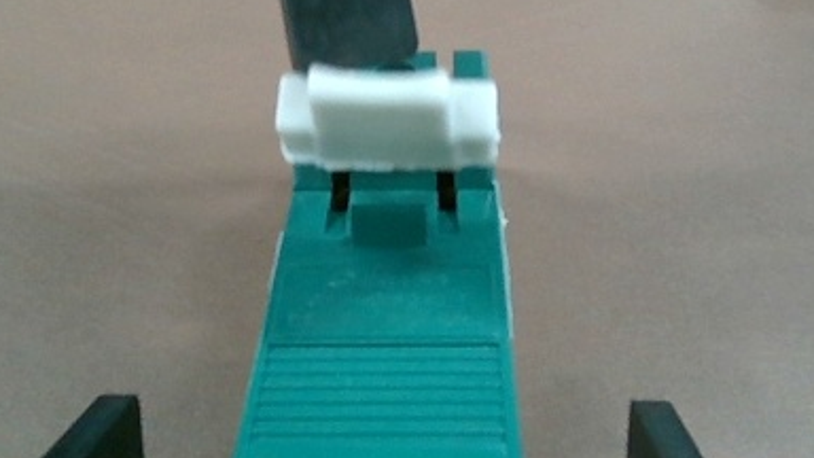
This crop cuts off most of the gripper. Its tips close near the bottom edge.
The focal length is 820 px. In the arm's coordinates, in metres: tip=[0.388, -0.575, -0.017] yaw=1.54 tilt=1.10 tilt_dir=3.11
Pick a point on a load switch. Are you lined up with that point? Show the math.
Load switch: pixel (376, 403)
Spot straight below the gripper: (383, 449)
Error right in the picture ≈ 0.002 m
Error up in the picture ≈ -0.019 m (measured parallel to the ground, though from here the point appears above the landing spot)
Picture right, in the arm's axes = (cos(yaw), sin(yaw)) = (cos(1.54), sin(1.54)) = (0.031, 1.000)
Picture up, in the arm's axes = (-sin(yaw), cos(yaw)) = (-1.000, 0.031)
Move = error right · picture right + error up · picture up = 0.002 · (0.031, 1.000) + (-0.019) · (-1.000, 0.031) = (0.019, 0.001) m
Goal = tip + move = (0.388, -0.575) + (0.019, 0.001) = (0.407, -0.574) m
Distance to move = √(0.019² + 0.001²) = 0.019 m
Lined up (within 0.02 m)? 0.019 < 0.02, so yes
